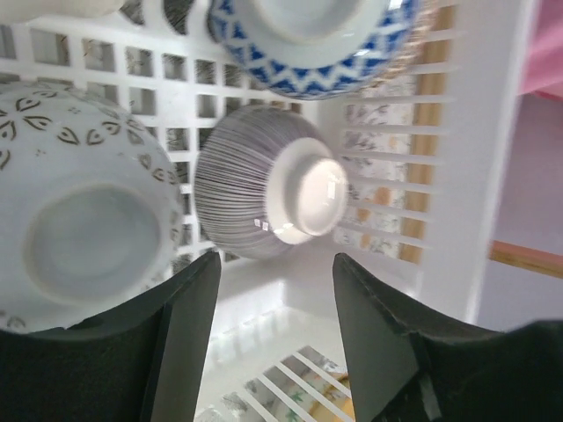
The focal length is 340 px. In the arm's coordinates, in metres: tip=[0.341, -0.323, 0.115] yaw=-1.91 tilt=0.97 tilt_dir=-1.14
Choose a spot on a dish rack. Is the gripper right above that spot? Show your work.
Dish rack: pixel (177, 79)
Spot straight below the gripper: (225, 240)
Offset right in the picture: about 0.012 m, ignoring height (the point only appears left of the landing spot because of the viewpoint)
Offset up in the picture: about 0.081 m
Picture right, in the arm's axes = (cos(yaw), sin(yaw)) = (cos(-1.91), sin(-1.91)) = (-0.333, -0.943)
Picture up, in the arm's axes = (-sin(yaw), cos(yaw)) = (0.943, -0.333)
Move = offset right * picture right + offset up * picture up = 0.012 * (-0.333, -0.943) + 0.081 * (0.943, -0.333) = (0.072, -0.038) m
New position = tip + move = (0.341, -0.323) + (0.072, -0.038) = (0.413, -0.361) m
Distance to move = sqrt(0.072^2 + (-0.038)^2) = 0.081 m
Lined up (within 0.02 m)? 0.081 >= 0.02, so no
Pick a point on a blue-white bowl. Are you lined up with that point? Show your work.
Blue-white bowl: pixel (308, 48)
Spot straight below the gripper: (225, 240)
Offset right in the picture: about 0.030 m
Offset up in the picture: about 0.090 m
Picture right, in the arm's axes = (cos(yaw), sin(yaw)) = (cos(-1.91), sin(-1.91)) = (-0.333, -0.943)
Picture up, in the arm's axes = (-sin(yaw), cos(yaw)) = (0.943, -0.333)
Move = offset right * picture right + offset up * picture up = 0.030 * (-0.333, -0.943) + 0.090 * (0.943, -0.333) = (0.075, -0.058) m
New position = tip + move = (0.341, -0.323) + (0.075, -0.058) = (0.416, -0.381) m
Distance to move = sqrt(0.075^2 + (-0.058)^2) = 0.095 m
Lined up (within 0.02 m)? 0.095 >= 0.02, so no
